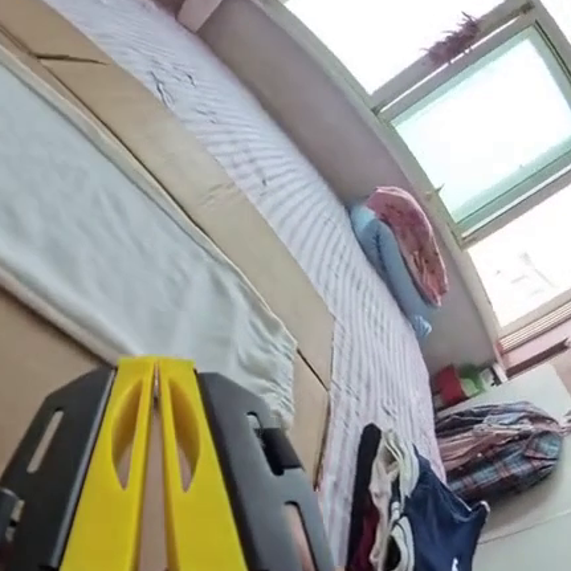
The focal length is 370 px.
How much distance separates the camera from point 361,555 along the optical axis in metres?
0.530

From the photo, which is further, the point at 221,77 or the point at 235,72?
the point at 235,72

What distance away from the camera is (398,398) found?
132.6 centimetres

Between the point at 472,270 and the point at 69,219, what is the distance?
3405mm

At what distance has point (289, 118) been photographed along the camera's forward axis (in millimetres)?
2701

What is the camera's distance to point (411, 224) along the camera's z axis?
7.762 feet

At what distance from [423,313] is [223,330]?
88.06 inches

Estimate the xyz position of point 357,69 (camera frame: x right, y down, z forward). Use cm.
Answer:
(66.6, -170.5, 282.3)

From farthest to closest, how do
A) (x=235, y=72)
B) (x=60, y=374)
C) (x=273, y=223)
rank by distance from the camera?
(x=235, y=72)
(x=273, y=223)
(x=60, y=374)

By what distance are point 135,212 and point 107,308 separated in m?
0.188

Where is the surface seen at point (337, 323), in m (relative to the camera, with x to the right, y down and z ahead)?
(0.154, 0.108, 1.113)

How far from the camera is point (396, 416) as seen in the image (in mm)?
1200

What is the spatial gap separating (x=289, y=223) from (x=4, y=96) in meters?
0.971

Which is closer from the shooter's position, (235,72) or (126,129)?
(126,129)

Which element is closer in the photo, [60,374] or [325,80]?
[60,374]

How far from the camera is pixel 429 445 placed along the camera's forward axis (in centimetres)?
150.8

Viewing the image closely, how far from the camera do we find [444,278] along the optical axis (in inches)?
98.91

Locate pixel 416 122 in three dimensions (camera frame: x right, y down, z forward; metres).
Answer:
(1.124, -1.320, 2.952)

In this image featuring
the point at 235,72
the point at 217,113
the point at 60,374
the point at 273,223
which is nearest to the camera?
the point at 60,374

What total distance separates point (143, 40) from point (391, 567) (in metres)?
1.833

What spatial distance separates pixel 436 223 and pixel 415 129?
2.523ft

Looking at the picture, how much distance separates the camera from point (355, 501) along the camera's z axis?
0.657 metres

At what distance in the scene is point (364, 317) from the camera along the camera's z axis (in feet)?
4.926
